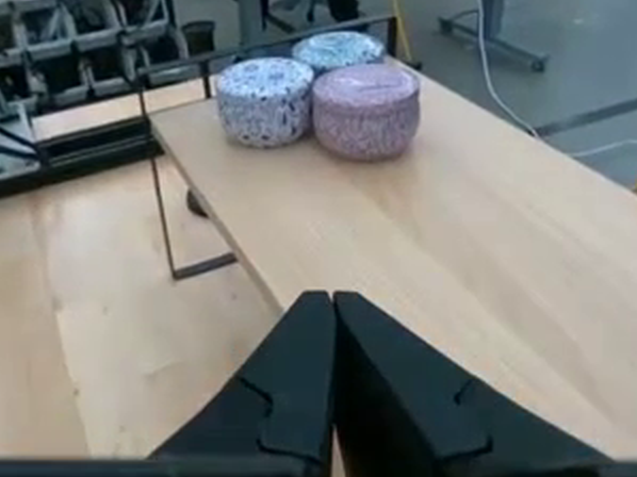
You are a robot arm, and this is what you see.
**How far from the shelf at <512, 250> is the spot at pixel <365, 337>?**
approx. 0.259 m

**Not the pixel distance, the real one: how far is the spot at pixel <525, 371> from the spot at pixel <113, 403>?**
approx. 0.287 m

**As seen in the photo, which lies farther from the camera: the shelf at <512, 250> or the spot at pixel <180, 211>?**
the spot at pixel <180, 211>

**Is the camera more than 0.2 m away from the spot at pixel <111, 373>? True or false?**
true

**What's the depth of the spot at pixel <5, 262> in this frame?**
approx. 0.585 m

**Which of the spot at pixel <365, 337> and the spot at pixel <525, 371> is at the front, depth-wise?**
the spot at pixel <365, 337>

**How far back from the lens is the spot at pixel <486, 54>?**
approx. 3.182 m

